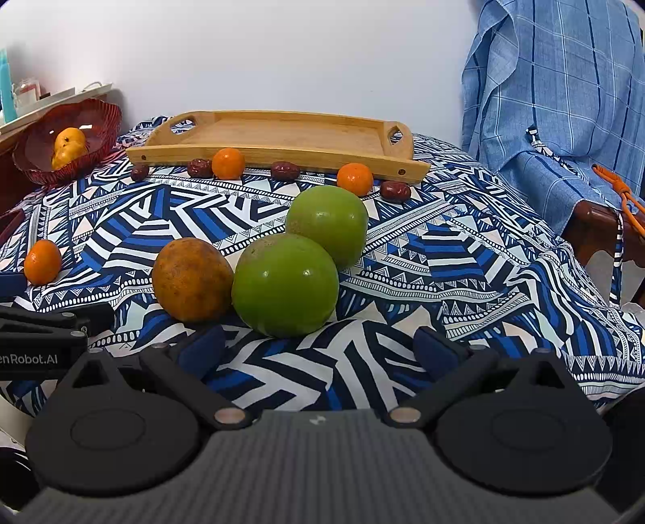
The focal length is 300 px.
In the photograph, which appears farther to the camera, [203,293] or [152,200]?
[152,200]

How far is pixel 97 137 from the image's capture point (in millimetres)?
398

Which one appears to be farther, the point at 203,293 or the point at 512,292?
the point at 512,292

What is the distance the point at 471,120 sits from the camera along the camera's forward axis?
653 mm

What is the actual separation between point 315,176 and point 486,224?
19.0 centimetres

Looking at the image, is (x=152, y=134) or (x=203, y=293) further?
(x=152, y=134)

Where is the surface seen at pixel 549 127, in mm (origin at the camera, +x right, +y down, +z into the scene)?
(545, -305, 504)

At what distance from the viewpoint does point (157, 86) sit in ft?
2.017

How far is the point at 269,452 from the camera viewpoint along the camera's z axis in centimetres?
4.8

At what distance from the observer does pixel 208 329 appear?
0.114 metres

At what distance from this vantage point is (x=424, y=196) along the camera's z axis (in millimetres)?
308

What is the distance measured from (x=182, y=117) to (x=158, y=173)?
6.70 inches

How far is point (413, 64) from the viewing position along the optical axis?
0.596 meters

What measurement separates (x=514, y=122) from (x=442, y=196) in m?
0.445

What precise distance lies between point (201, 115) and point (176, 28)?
0.342m

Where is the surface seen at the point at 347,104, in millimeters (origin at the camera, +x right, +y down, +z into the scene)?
(72, -373, 667)

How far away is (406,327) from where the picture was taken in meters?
0.160

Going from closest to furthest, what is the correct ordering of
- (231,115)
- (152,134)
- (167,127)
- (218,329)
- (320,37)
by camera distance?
(218,329) < (152,134) < (167,127) < (231,115) < (320,37)

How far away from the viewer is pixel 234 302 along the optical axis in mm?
148

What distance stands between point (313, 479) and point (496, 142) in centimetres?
71.7

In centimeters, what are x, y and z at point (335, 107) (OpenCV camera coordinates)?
(4.2, -36.7, 67.3)

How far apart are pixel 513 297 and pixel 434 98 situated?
2.174 ft

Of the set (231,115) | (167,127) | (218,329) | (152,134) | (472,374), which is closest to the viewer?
(472,374)
